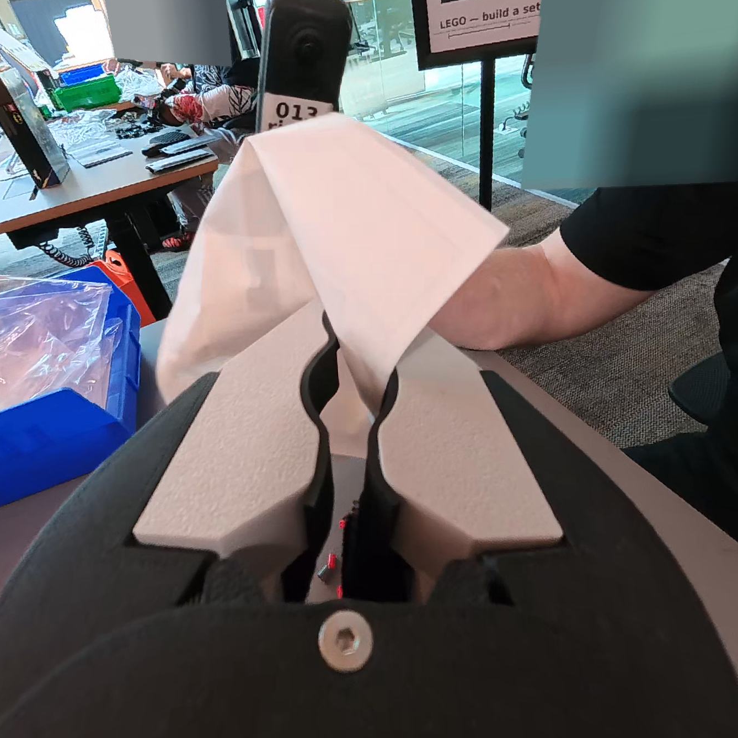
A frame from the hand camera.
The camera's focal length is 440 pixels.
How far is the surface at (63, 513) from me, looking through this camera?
7 centimetres.
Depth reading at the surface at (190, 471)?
7 centimetres.
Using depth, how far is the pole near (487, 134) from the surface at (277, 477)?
93 centimetres.
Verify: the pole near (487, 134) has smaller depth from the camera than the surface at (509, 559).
No.
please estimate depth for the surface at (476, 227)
9 centimetres.
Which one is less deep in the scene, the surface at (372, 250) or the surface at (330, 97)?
The surface at (372, 250).
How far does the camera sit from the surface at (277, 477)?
7 centimetres.
